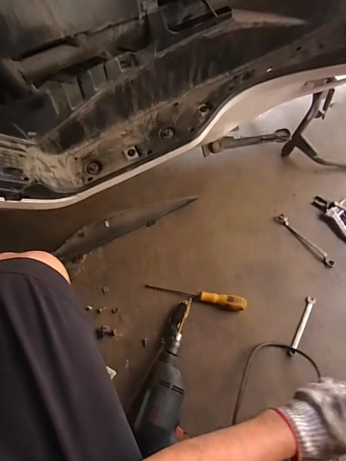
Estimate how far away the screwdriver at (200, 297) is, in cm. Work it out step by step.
Opposite edges: (144, 287), (246, 304)
Physical size across the line of sight: about 25.1 cm
Apparent size = sqrt((246 - 144)^2 + (304 - 287)^2) = 103 px
Focal length: about 320 px
Distance = focal length * physical size / apparent size = 320 * 25.1 / 103 = 78.0 cm
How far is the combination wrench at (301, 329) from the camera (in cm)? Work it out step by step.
Opposite edges: (311, 297), (292, 355)
Physical size across the line of sight: about 14.8 cm
Apparent size = sqrt((311 - 292)^2 + (355 - 297)^2) = 61 px
Distance = focal length * physical size / apparent size = 320 * 14.8 / 61 = 77.6 cm
